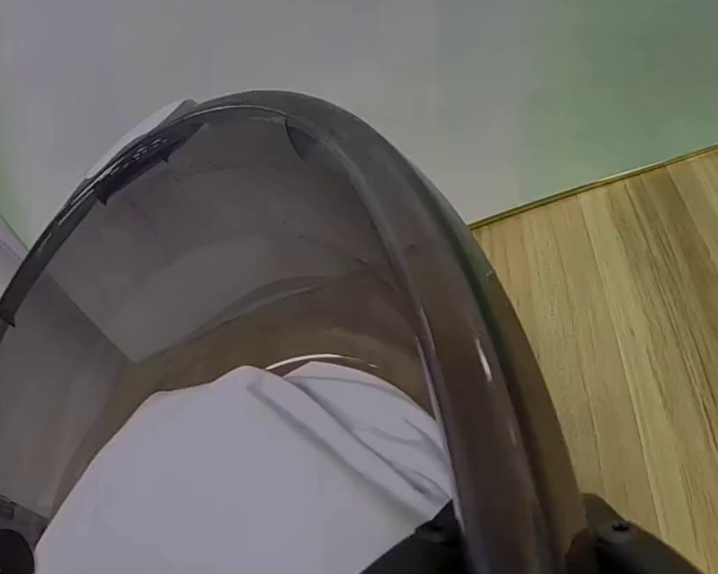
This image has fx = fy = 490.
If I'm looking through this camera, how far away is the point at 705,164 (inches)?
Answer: 14.0 in.
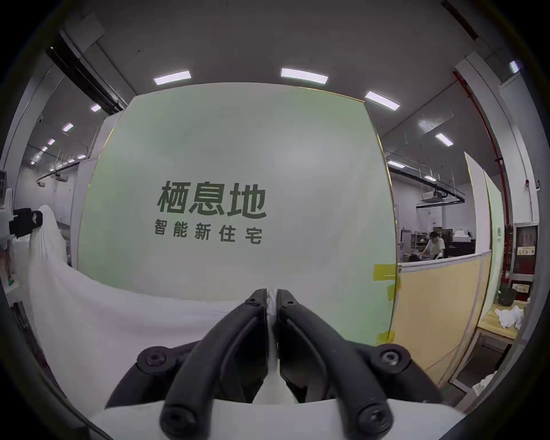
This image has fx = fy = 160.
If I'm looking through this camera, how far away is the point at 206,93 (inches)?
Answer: 18.5 in.
